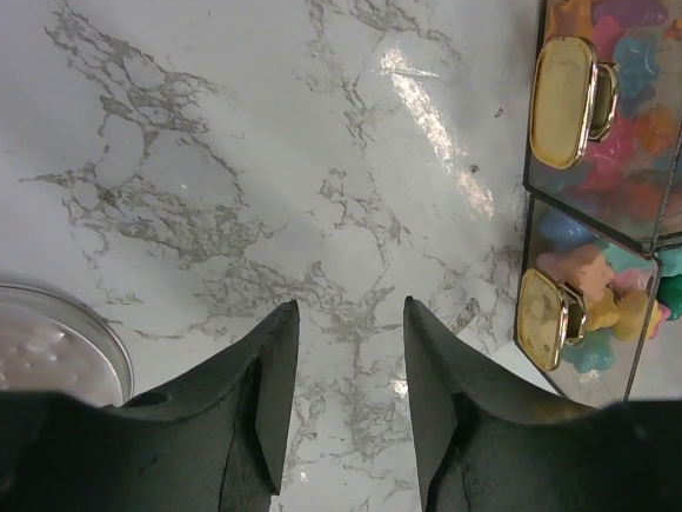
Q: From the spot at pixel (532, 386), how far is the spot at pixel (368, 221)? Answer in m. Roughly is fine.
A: 0.11 metres
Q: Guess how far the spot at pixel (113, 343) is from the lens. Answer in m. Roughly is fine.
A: 0.18 metres
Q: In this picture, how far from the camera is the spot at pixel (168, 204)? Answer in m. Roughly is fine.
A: 0.16 metres
